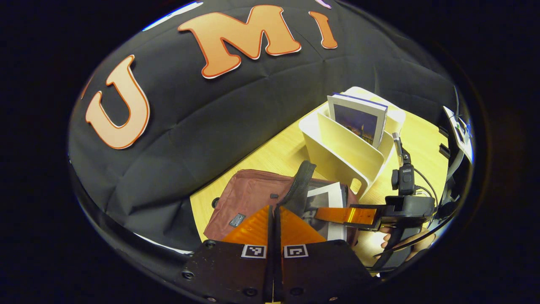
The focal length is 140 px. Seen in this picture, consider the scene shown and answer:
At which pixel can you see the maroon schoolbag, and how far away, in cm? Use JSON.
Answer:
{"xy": [249, 198], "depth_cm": 35.9}

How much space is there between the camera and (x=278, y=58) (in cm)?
35.5

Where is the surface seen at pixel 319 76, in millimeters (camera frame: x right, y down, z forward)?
(243, -422, 504)

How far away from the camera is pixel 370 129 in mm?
262

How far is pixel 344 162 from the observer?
0.843 feet

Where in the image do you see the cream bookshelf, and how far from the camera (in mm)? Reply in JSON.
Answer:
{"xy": [346, 143], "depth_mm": 348}

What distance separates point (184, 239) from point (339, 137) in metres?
0.871

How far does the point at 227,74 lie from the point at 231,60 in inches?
2.17

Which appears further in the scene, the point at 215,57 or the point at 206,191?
the point at 206,191

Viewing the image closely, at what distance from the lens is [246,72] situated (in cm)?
34.3

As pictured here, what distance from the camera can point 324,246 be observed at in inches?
2.34

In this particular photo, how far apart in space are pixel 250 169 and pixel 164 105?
0.347m

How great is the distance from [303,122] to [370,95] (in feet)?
1.096

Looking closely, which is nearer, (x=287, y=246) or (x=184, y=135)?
(x=287, y=246)

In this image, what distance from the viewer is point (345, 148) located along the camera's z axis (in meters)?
0.368

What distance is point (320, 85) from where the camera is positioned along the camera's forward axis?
548mm

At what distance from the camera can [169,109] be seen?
0.952 ft

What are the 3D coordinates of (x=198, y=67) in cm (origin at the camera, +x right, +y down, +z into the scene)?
(-18.9, -26.8, 25.4)

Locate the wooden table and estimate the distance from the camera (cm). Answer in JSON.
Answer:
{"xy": [274, 156], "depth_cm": 55.6}

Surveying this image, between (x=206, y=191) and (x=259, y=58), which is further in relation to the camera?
(x=206, y=191)
